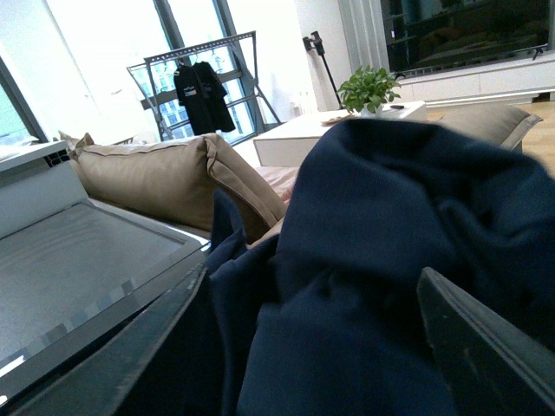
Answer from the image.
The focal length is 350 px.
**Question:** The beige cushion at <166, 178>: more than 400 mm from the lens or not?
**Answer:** yep

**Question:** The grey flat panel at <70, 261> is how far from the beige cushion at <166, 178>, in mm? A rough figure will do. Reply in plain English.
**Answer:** As the crow flies, the beige cushion at <166, 178> to the grey flat panel at <70, 261> is 339 mm.

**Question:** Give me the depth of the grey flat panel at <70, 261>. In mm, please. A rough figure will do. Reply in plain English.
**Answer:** The grey flat panel at <70, 261> is at a depth of 429 mm.

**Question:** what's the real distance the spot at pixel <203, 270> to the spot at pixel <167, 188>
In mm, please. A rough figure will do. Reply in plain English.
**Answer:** Taking depth into account, the spot at pixel <203, 270> and the spot at pixel <167, 188> are 685 mm apart.

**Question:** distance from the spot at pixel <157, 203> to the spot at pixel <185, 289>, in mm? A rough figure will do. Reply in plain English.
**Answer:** The spot at pixel <157, 203> and the spot at pixel <185, 289> sit about 745 mm from each other.

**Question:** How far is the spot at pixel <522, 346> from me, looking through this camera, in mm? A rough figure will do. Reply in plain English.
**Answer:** By my estimate, the spot at pixel <522, 346> is 68 mm from the camera.

